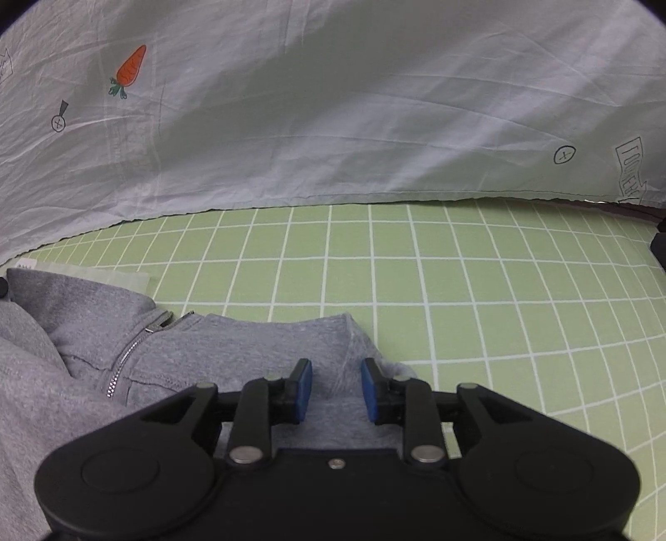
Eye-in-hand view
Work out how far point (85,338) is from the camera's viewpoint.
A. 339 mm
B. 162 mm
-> B
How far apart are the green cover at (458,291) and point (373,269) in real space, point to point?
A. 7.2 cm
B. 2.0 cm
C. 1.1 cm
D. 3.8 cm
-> A
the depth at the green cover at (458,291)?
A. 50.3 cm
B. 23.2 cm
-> B
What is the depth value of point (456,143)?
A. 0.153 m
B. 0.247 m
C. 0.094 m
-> B
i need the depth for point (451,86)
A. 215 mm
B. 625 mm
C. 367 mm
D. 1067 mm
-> A
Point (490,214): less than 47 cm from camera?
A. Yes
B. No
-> A
